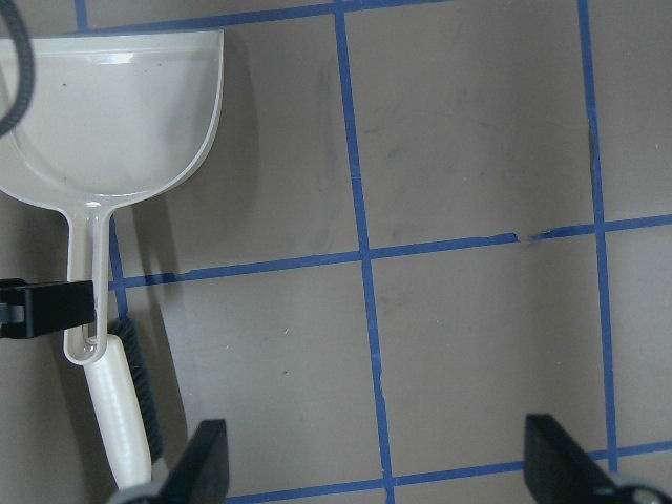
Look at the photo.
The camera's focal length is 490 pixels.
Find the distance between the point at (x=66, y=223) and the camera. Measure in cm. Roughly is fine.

Around 47 centimetres.

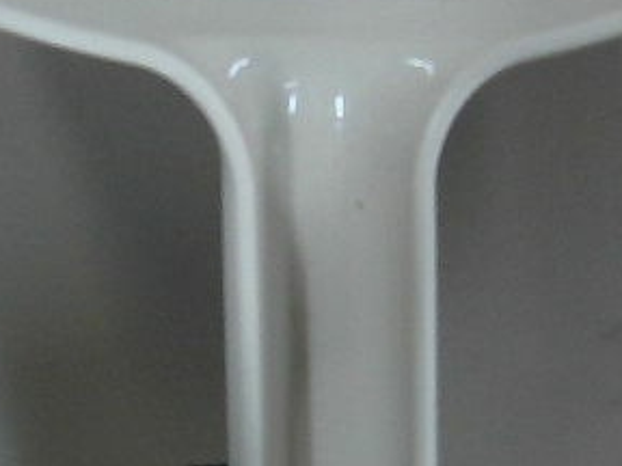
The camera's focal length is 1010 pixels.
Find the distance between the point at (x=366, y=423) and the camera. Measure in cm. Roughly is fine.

Around 15 centimetres.

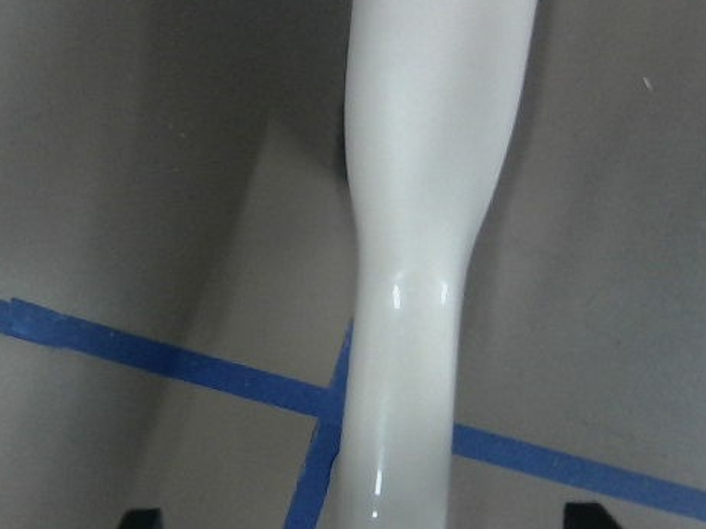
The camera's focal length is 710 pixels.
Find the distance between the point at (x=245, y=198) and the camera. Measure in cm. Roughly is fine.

Around 20 centimetres.

